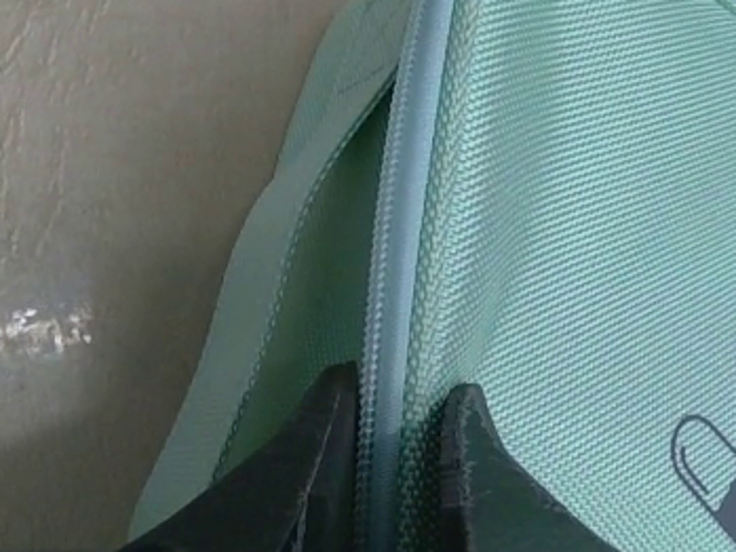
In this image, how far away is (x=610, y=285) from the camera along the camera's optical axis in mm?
166

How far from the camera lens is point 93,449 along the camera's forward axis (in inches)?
7.64

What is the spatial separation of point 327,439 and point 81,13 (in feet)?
0.467

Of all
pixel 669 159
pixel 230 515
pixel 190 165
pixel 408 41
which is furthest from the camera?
pixel 190 165

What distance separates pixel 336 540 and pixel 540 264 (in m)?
0.079

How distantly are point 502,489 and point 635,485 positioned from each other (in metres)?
0.083

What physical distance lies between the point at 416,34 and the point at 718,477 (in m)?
0.114

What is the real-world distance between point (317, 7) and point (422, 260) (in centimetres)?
13.3

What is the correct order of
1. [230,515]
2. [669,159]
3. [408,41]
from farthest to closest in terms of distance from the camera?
[669,159]
[408,41]
[230,515]

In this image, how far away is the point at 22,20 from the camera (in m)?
0.196

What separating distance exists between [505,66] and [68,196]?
10.6 centimetres

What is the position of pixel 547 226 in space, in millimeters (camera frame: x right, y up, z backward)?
(35, 10, -158)

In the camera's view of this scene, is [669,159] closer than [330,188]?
No

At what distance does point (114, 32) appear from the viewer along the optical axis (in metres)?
0.207

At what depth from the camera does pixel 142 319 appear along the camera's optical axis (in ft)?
0.666

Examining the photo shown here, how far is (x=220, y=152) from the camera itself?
21.8 cm

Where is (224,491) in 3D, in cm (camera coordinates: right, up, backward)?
(-1.6, -2.4, -9.3)

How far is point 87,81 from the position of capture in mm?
202

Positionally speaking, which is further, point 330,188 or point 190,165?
point 190,165

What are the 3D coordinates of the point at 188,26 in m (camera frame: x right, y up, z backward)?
(-0.046, 0.065, -0.217)

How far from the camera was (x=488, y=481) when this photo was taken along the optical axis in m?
0.093

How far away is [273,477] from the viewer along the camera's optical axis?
9.7 centimetres

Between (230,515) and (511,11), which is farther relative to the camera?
(511,11)
